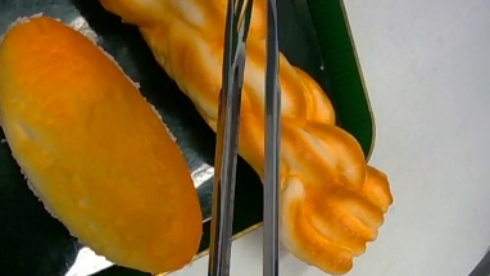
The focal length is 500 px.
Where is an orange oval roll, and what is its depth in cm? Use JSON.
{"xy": [94, 149], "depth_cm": 19.3}
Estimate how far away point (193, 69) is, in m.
0.233
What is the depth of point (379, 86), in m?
0.341
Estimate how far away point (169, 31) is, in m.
0.233
